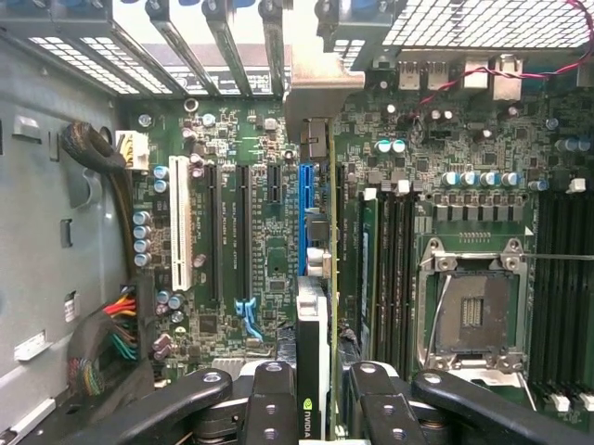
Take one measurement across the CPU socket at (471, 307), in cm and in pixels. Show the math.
Real size ≈ 8.2 cm
Opposite edges: (471, 252), (471, 369)
Size in the image = 369 - 252 = 117 px
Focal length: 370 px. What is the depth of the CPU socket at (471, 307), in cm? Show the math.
Distance from the camera = focal length * real size / size in the image = 370 * 8.2 / 117 = 25.9 cm
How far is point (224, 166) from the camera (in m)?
0.242
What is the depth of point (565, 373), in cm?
25.6
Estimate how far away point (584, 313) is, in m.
0.254
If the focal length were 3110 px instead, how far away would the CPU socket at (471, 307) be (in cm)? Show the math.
Distance from the camera = focal length * real size / size in the image = 3110 * 8.2 / 117 = 218.0 cm
